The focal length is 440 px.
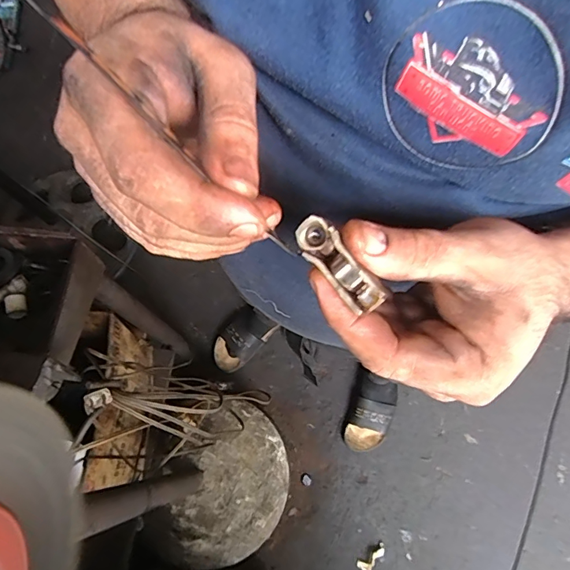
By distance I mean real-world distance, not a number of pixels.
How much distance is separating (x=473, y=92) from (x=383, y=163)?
0.211 ft

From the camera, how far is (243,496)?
988mm

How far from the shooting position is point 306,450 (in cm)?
127.1

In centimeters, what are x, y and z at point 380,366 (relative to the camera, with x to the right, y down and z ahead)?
(3.8, 3.2, 17.5)

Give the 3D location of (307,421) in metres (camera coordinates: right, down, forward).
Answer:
(0.068, 0.409, 1.306)

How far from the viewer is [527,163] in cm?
19.4

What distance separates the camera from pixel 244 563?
1.041 meters

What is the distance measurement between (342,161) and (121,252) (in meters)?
1.350

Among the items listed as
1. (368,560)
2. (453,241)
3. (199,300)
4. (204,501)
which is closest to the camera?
(453,241)

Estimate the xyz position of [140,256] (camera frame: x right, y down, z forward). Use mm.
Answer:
(-483, -95, 1456)

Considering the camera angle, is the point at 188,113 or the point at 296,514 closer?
the point at 188,113

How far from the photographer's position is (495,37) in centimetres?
16.9

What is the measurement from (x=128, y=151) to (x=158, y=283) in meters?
1.358

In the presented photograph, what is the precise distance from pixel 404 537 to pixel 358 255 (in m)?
1.293

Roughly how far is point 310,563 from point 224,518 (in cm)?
36.7

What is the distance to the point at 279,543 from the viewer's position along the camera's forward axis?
1.186 m

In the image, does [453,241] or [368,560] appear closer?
[453,241]

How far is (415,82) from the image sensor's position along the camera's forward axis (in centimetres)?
18.4

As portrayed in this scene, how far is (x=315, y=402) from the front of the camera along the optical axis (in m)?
1.329

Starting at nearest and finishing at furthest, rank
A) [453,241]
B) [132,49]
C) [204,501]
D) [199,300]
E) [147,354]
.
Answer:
[132,49] < [453,241] < [204,501] < [147,354] < [199,300]

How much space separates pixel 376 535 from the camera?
1205 millimetres

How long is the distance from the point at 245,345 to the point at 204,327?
0.534 ft

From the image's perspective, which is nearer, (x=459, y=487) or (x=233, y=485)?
(x=233, y=485)
